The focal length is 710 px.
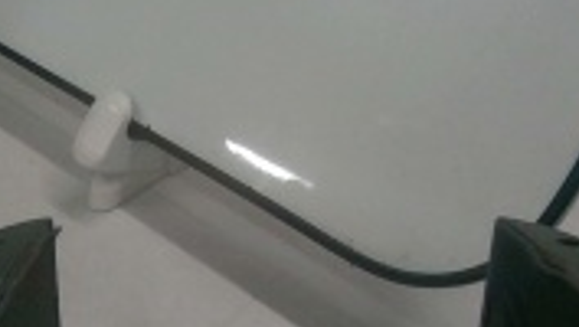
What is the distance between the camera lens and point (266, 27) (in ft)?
0.60

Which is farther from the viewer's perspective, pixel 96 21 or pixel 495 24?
pixel 96 21

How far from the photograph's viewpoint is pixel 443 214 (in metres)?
0.16

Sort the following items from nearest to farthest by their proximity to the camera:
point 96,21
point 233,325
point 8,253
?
point 8,253 → point 233,325 → point 96,21

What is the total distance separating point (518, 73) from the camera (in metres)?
0.16

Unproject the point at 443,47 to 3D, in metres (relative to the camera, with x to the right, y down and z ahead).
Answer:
(0.033, -0.025, 0.166)

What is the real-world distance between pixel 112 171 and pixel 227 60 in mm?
46

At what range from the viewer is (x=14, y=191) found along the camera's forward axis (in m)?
0.21

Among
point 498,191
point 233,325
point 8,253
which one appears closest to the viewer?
point 8,253

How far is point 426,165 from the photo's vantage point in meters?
0.16

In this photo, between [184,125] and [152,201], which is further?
[152,201]

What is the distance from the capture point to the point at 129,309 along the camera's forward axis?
182 mm

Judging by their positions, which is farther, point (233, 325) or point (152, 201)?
point (152, 201)

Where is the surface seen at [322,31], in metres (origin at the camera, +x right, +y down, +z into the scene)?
(0.007, -0.032, 0.177)

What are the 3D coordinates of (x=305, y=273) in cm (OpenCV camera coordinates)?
(0.4, 3.1, 19.7)

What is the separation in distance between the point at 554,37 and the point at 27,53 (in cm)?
14.8

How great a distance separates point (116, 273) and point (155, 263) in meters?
0.01

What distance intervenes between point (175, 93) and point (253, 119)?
25mm

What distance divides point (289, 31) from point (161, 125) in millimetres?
42

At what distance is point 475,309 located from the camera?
0.635 feet

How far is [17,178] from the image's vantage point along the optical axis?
0.22 meters

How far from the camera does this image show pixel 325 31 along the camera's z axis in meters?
0.18
